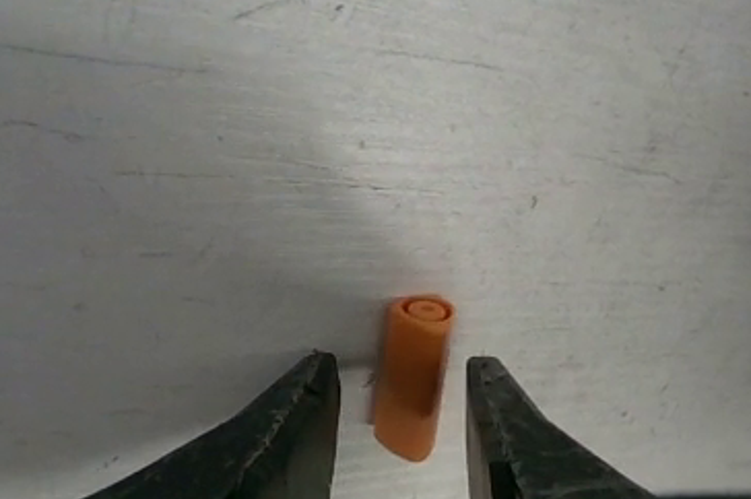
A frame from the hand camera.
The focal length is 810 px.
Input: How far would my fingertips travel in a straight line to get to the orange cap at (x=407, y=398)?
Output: 0.6 cm.
